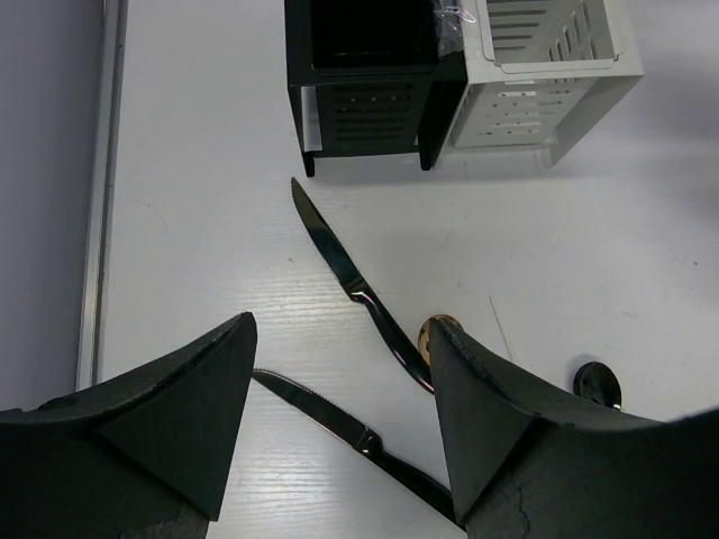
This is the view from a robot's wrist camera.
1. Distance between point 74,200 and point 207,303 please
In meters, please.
0.154 m
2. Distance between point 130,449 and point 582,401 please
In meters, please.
0.079 m
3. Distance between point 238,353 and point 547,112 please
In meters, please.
0.288 m
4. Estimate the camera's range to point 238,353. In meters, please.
0.130 m
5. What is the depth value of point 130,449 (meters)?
0.071 m
